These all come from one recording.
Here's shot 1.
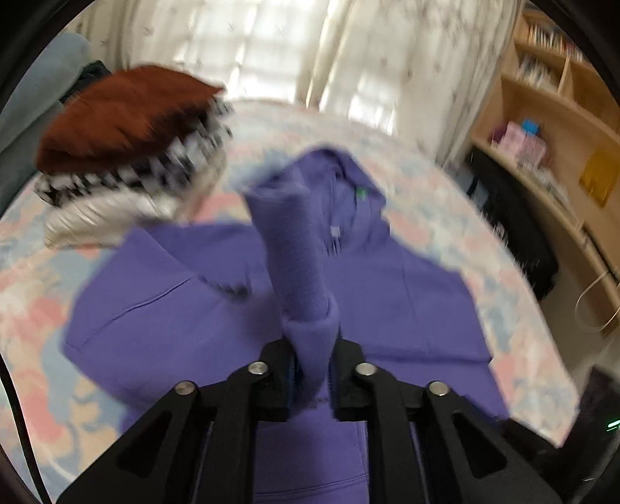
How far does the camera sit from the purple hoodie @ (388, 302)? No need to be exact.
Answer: Around 311 millimetres
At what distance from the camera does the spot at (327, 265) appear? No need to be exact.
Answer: Around 329 millimetres
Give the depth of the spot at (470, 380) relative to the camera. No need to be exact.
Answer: Around 252 millimetres
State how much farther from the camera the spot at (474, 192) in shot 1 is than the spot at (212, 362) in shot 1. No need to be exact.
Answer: Around 843 millimetres
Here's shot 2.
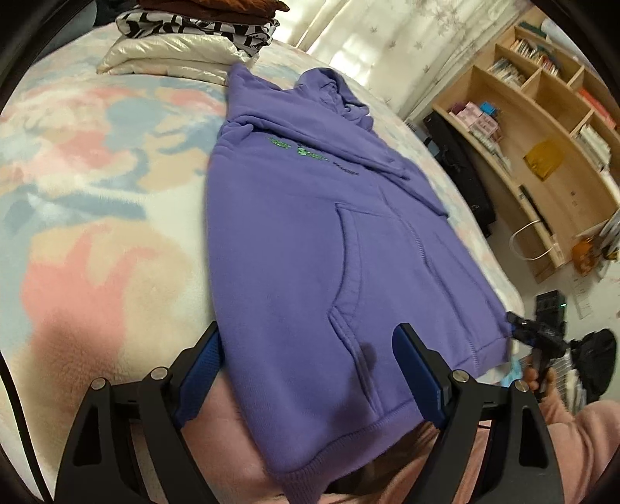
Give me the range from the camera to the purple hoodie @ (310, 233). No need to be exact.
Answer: Around 187 millimetres
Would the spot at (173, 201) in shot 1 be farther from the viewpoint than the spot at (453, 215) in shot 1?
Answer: No
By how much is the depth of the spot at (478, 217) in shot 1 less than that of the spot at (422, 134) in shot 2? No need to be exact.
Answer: 603 millimetres
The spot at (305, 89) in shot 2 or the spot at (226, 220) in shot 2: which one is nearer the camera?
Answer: The spot at (226, 220) in shot 2
